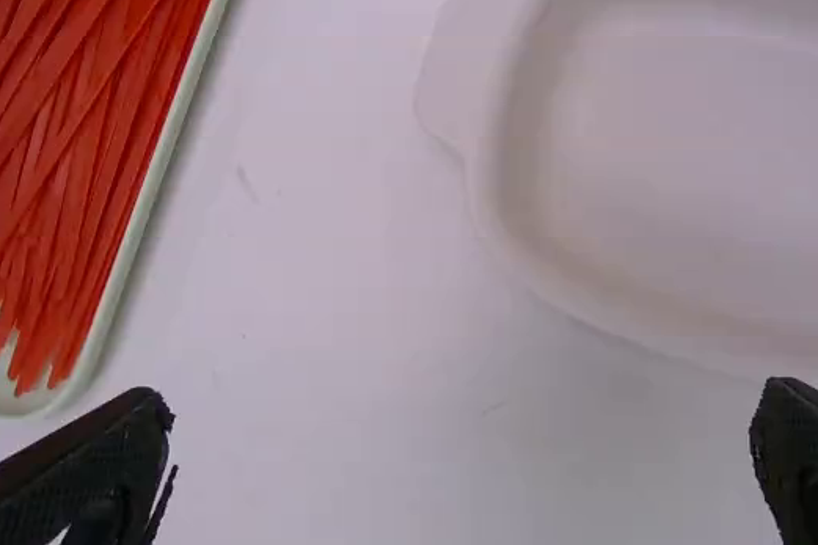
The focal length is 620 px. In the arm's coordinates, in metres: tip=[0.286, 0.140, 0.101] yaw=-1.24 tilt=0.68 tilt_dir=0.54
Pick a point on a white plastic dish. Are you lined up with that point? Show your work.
White plastic dish: pixel (708, 157)
Where the gripper would land if lowered vertically: (527, 363)
Offset right in the image ≈ 0.070 m
Offset up in the image ≈ 0.073 m
Image right, in the arm's axes = (cos(yaw), sin(yaw)) = (cos(-1.24), sin(-1.24)) = (0.325, -0.946)
Image up, in the arm's axes = (-sin(yaw), cos(yaw)) = (0.946, 0.325)
Move = offset right × image right + offset up × image up = 0.070 × (0.325, -0.946) + 0.073 × (0.946, 0.325) = (0.092, -0.042) m
Target = tip + move = (0.286, 0.140) + (0.092, -0.042) = (0.378, 0.098) m
Length of the move = √(0.092² + (-0.042)²) = 0.101 m
Lined up (within 0.02 m)? 0.101 ≥ 0.02, so no
